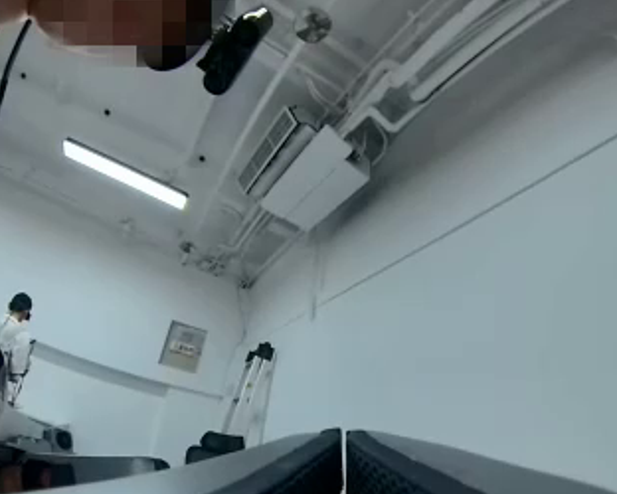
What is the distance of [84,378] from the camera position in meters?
2.62

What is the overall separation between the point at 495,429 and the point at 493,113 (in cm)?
165.8

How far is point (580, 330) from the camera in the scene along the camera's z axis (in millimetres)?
724

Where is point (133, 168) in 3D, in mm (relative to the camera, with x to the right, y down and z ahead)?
(-1475, -675, 2372)

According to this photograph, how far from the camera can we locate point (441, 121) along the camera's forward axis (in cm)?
189.1

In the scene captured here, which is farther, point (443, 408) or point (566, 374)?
point (443, 408)

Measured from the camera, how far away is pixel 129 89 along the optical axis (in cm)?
228.3

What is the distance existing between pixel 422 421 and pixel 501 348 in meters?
0.47

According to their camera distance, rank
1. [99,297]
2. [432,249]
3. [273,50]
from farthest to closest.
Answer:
[99,297] > [273,50] > [432,249]

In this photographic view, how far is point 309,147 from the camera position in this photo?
6.366 ft

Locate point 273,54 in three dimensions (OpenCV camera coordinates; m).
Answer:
(-0.262, -1.356, 1.959)

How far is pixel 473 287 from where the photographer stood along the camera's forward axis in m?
1.19

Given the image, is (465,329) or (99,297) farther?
(99,297)

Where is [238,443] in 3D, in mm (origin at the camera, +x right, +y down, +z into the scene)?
(-567, 1478, 1987)

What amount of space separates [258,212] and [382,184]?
1220mm

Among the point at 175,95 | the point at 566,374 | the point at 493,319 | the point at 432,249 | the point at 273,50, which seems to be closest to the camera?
the point at 566,374

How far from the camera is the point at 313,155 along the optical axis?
78.07 inches

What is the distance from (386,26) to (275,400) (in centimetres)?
293.8

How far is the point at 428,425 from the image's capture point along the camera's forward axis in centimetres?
107.0

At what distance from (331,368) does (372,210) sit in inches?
46.40

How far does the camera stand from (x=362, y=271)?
6.496 ft

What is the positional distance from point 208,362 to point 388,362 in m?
2.50

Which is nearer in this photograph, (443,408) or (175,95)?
(443,408)
